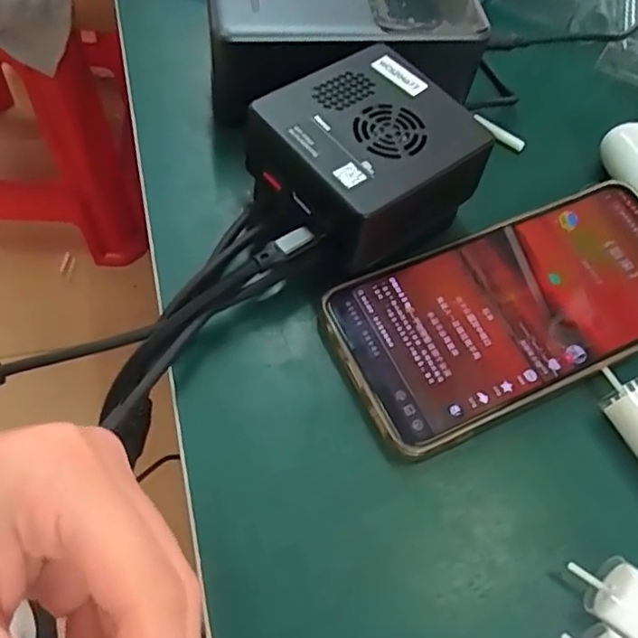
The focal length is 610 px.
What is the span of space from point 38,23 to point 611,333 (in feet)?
2.292

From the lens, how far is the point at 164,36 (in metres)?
0.343

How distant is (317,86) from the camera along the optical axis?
0.254m

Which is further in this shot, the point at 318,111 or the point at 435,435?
the point at 318,111

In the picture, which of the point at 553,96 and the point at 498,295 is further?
the point at 553,96

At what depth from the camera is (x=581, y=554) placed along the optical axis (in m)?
0.220

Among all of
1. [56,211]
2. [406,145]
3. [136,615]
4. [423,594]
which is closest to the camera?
[136,615]

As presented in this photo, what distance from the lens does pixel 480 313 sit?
0.819ft

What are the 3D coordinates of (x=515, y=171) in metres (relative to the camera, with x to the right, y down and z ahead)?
(0.103, -0.078, 0.318)

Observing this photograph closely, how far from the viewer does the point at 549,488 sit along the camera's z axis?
0.230 m

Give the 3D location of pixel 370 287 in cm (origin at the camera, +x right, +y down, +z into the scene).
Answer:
(2.1, -1.3, 25.1)

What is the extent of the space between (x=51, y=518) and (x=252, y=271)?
12.4cm

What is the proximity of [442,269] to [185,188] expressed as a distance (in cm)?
12.6

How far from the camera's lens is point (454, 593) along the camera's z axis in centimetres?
21.9

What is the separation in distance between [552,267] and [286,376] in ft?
0.410

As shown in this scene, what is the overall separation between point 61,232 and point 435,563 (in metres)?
1.003

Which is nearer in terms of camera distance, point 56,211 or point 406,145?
point 406,145

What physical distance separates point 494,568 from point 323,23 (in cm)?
23.8

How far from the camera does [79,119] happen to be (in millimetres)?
1217

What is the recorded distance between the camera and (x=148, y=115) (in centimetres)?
31.0

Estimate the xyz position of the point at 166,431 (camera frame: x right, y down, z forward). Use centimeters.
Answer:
(-6.1, 4.5, 24.1)

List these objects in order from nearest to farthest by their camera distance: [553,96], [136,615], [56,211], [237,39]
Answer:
[136,615]
[237,39]
[553,96]
[56,211]

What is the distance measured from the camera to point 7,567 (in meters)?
0.141
